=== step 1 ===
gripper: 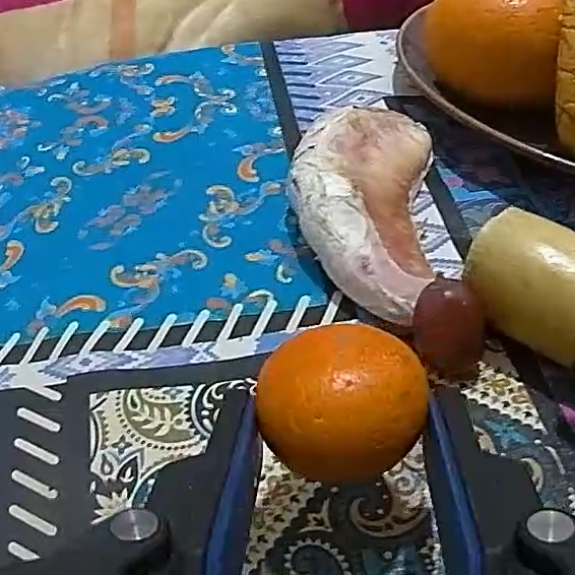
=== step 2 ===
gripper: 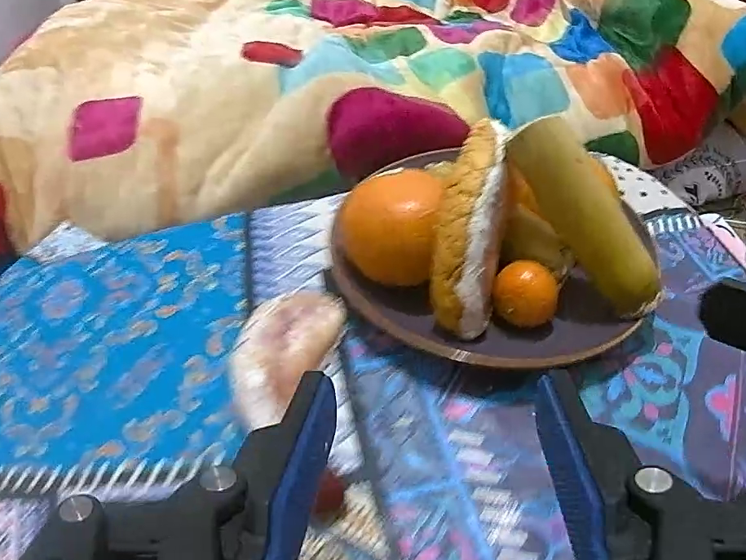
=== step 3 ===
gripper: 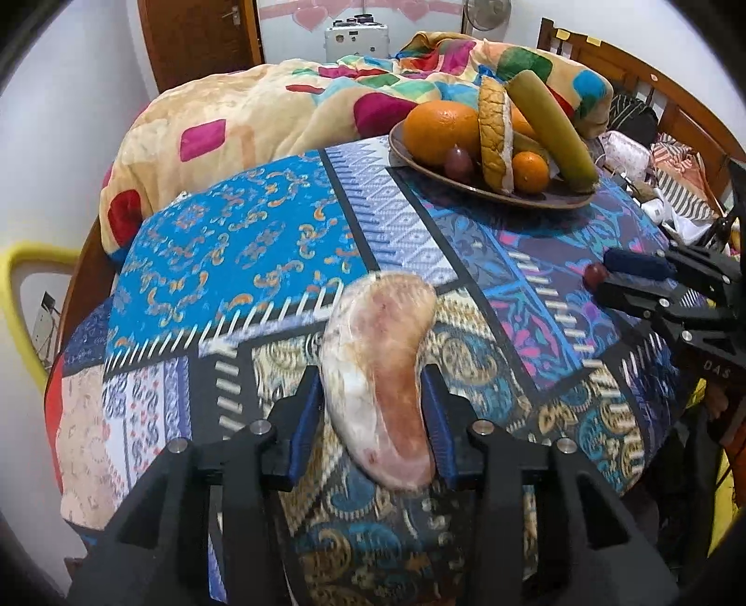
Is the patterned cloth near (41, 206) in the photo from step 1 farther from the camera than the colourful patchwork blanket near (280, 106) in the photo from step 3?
no

